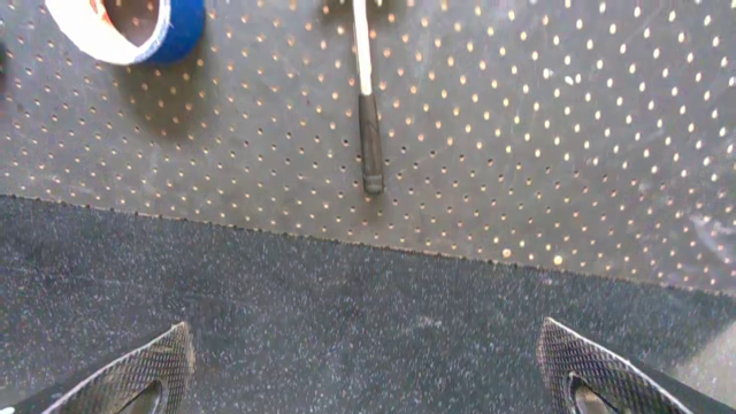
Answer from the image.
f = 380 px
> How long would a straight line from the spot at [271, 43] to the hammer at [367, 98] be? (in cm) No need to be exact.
approx 9 cm
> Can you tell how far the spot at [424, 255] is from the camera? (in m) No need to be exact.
Depth: 0.38 m.
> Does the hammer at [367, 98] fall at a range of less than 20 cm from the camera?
No
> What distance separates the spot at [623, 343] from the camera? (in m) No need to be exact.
The spot at [623, 343] sits about 0.30 m away.
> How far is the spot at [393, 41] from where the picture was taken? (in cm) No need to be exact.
Approximately 29 cm.
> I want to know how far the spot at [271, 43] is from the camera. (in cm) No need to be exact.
Roughly 30 cm.
